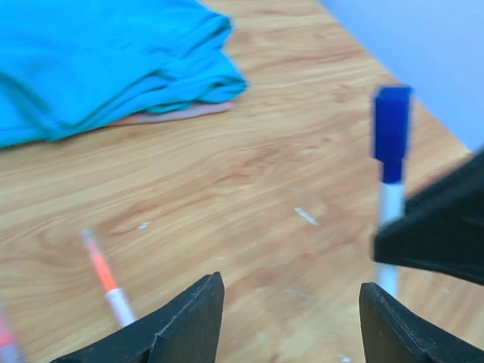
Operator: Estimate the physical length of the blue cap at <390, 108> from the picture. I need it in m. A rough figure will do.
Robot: approximately 0.03 meters
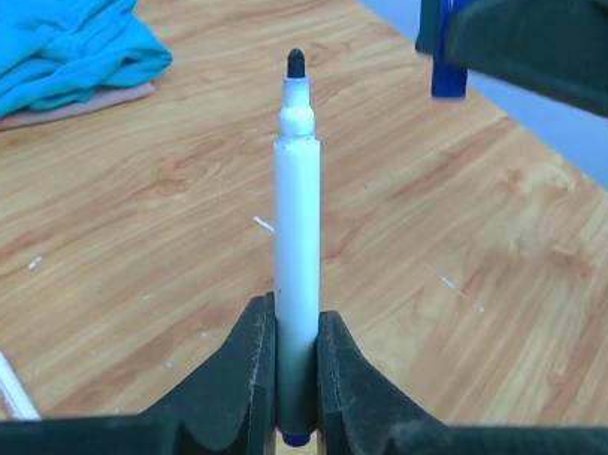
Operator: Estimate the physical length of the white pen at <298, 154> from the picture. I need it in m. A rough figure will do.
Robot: approximately 0.08 meters
